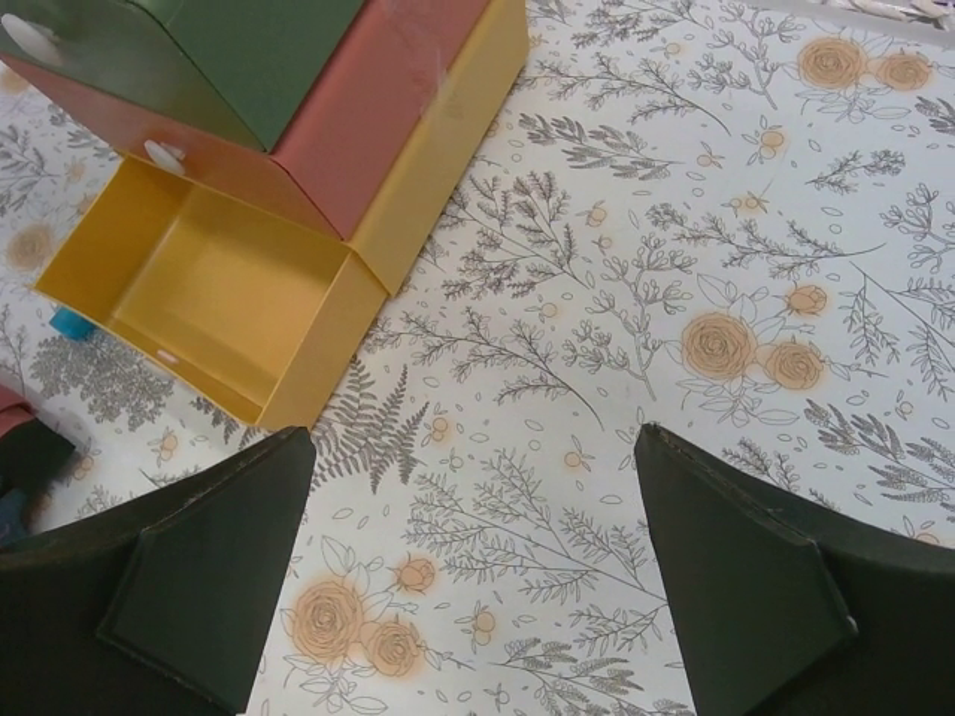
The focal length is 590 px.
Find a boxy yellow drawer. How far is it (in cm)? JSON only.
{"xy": [249, 305], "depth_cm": 38.9}
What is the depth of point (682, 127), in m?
0.370
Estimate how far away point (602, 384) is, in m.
0.333
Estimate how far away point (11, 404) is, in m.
0.379
